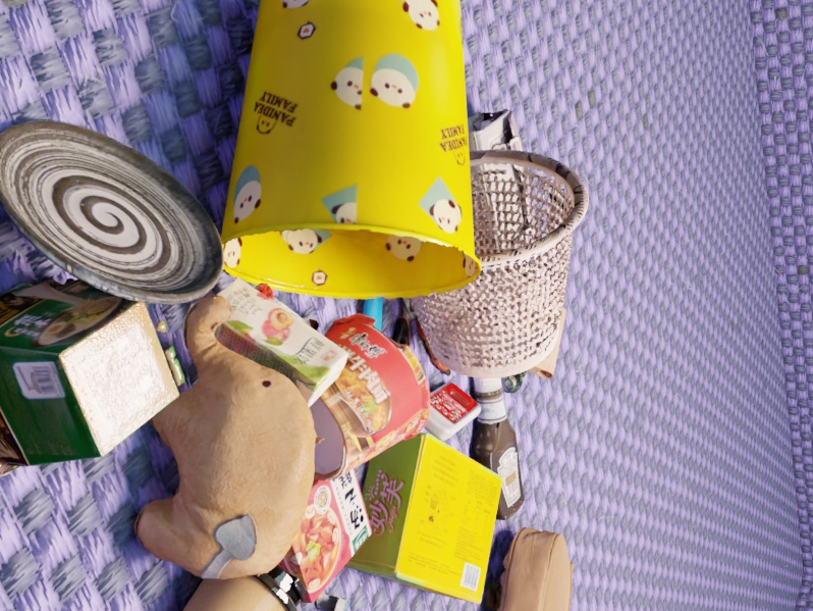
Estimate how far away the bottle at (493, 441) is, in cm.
124.1
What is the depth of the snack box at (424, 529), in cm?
107.7
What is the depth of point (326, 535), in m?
0.90
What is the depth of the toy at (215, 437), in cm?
76.4
